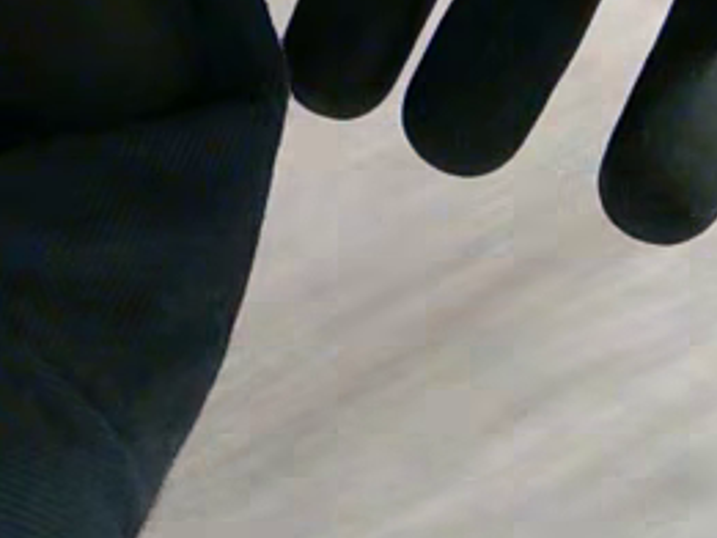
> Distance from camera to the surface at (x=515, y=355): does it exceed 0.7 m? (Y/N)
N
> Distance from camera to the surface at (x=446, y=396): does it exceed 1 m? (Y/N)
N
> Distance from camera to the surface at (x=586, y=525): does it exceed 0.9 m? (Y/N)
N
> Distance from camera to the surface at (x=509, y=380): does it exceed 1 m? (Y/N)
N
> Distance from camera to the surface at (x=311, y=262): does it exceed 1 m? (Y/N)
N
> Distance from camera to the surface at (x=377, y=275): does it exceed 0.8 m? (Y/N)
N
